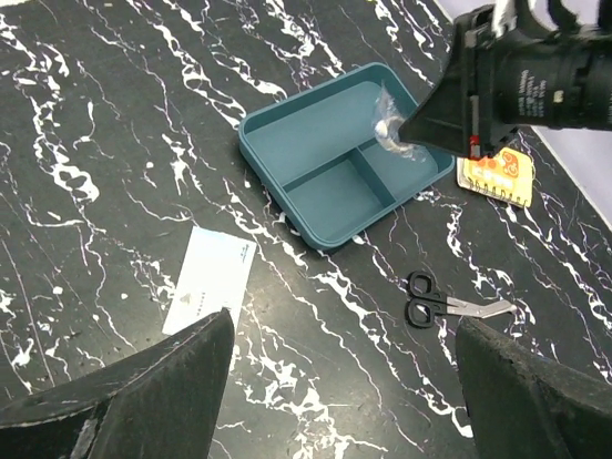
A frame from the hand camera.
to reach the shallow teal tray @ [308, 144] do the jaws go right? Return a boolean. false
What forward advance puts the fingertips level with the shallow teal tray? 324 mm
